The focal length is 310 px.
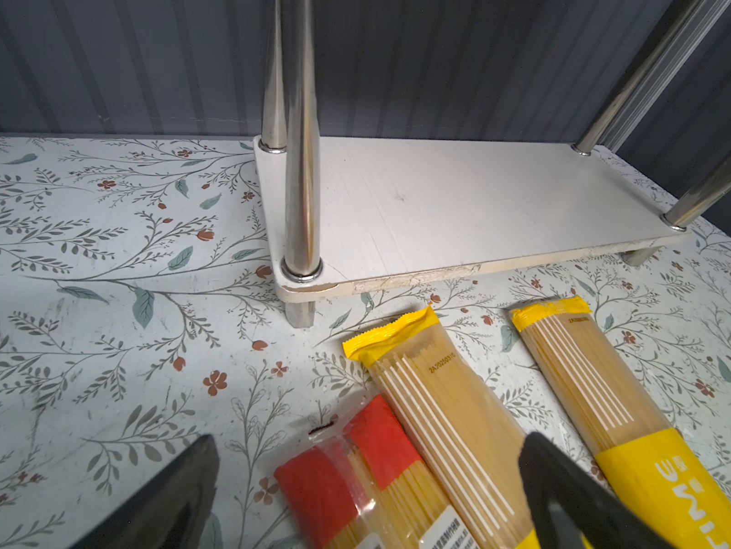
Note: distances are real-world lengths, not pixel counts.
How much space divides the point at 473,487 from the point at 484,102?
58.9 cm

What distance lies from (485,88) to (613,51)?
272mm

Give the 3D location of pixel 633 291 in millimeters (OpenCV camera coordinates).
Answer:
(338, 20, 385)

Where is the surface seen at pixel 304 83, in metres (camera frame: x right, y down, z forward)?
(-0.025, -0.075, 0.130)

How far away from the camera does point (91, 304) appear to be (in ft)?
0.82

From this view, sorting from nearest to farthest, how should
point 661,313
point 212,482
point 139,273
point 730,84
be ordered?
point 212,482
point 139,273
point 661,313
point 730,84

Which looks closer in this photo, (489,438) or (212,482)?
(212,482)

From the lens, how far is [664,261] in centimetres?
44.3

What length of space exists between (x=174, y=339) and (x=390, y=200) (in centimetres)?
21.5

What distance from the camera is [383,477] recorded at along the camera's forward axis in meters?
0.18

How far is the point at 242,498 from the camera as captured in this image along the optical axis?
0.19 meters

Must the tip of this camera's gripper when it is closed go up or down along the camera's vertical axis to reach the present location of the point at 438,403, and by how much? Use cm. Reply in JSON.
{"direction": "down", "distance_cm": 3.5}

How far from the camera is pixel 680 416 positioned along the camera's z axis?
0.930 feet

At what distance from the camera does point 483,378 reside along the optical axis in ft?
0.89

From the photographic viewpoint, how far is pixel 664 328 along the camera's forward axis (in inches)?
13.91

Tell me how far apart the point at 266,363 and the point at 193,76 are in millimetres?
379

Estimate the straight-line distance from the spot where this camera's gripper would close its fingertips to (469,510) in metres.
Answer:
0.14

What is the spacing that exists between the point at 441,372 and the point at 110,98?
50.1 cm

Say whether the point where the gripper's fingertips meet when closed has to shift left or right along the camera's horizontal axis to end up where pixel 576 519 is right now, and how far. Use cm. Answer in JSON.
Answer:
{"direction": "right", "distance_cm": 4.8}

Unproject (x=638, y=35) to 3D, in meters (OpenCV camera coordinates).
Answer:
(0.516, -0.423, 0.574)

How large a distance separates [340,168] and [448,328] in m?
0.18

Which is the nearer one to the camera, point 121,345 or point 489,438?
point 489,438

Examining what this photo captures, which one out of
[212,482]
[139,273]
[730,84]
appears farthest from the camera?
[730,84]

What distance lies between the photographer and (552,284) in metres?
0.36

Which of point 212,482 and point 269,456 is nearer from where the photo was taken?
point 212,482

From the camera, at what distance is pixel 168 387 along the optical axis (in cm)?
22.1

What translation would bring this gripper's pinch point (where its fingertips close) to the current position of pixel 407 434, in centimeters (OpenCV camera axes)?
(2.9, 5.2, 11.8)
